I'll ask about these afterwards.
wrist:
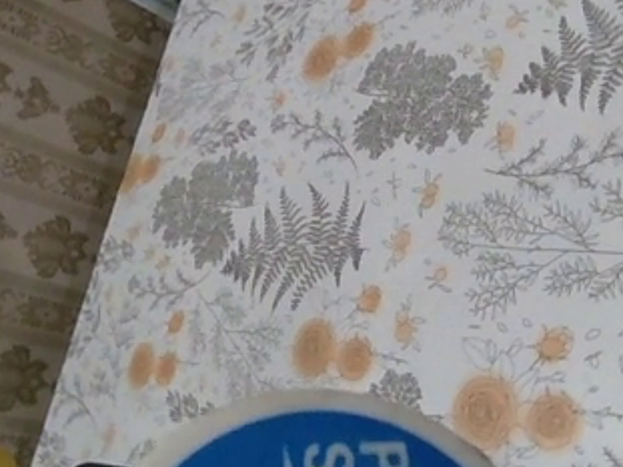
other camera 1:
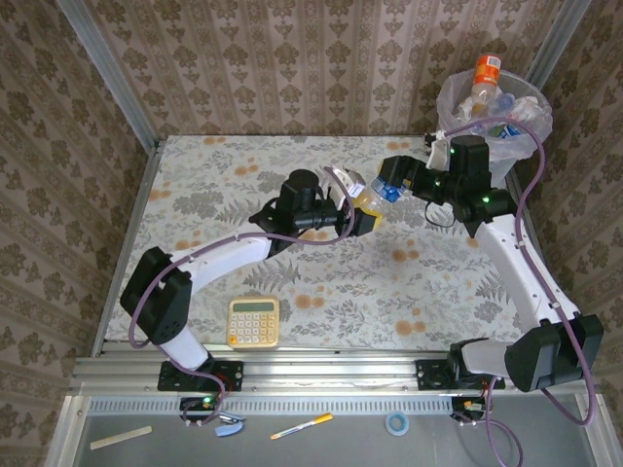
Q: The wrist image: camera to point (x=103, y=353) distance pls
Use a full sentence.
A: The distance from the camera to point (x=103, y=353) is 0.749 m.
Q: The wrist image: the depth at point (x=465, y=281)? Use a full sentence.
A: The scene depth at point (x=465, y=281) is 0.462 m.
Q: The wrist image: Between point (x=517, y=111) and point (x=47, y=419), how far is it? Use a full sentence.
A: Point (x=47, y=419) and point (x=517, y=111) are 0.562 m apart.
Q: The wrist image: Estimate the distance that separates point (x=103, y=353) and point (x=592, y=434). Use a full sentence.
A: As the crow flies, point (x=103, y=353) to point (x=592, y=434) is 0.496 m.
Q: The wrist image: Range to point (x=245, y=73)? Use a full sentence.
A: Point (x=245, y=73) is at a depth of 0.713 m.
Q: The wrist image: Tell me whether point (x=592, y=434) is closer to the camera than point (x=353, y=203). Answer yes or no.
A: Yes.
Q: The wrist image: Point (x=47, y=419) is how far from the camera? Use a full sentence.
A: In camera coordinates, point (x=47, y=419) has a depth of 0.788 m.
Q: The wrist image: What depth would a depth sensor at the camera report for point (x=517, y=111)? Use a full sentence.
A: From the lens, point (x=517, y=111) is about 0.468 m away.
